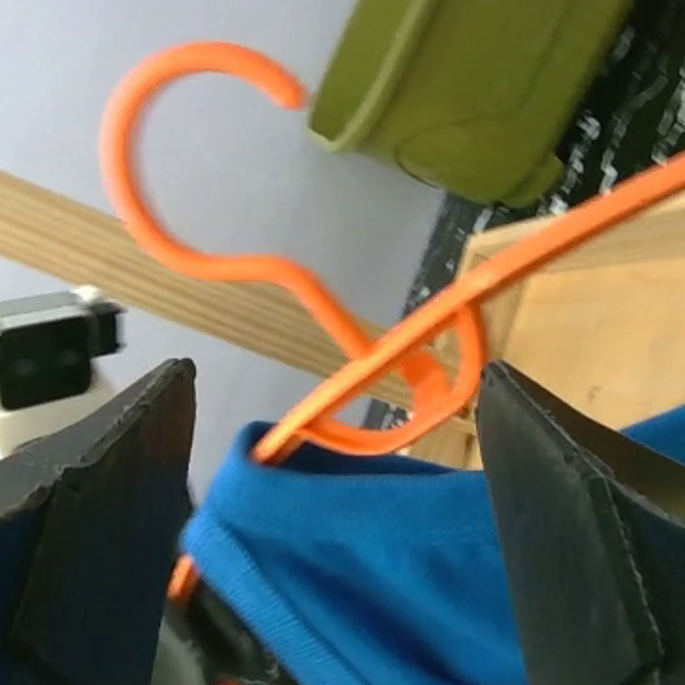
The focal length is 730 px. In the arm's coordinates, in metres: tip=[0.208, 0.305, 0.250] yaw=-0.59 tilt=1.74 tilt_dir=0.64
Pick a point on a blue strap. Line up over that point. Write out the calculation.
Blue strap: pixel (368, 547)
Where the gripper would land: right of the image
Error right in the image ≈ -0.057 m
Error up in the image ≈ 0.018 m
Image right, in the arm's axes = (cos(yaw), sin(yaw)) = (cos(-0.59), sin(-0.59)) = (0.831, -0.556)
Image up, in the arm's axes = (-sin(yaw), cos(yaw)) = (0.556, 0.831)
Move = error right * image right + error up * image up = -0.057 * (0.831, -0.556) + 0.018 * (0.556, 0.831) = (-0.037, 0.047) m
Target = tip + move = (0.208, 0.305) + (-0.037, 0.047) = (0.171, 0.352) m
Length of the move = sqrt((-0.037)^2 + 0.047^2) = 0.060 m
Lined up before moving (within 0.02 m)? 0.060 >= 0.02, so no
